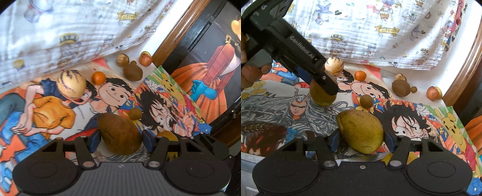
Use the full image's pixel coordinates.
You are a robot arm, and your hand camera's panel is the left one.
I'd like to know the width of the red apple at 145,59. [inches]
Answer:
2.4 in
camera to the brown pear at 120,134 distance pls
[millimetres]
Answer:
125 mm
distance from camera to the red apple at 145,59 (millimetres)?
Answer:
480 mm
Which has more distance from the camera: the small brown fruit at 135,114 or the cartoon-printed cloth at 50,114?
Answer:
The small brown fruit
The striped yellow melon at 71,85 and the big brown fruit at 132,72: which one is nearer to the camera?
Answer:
The striped yellow melon
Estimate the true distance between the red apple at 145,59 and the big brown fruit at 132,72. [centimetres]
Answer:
20.7 cm
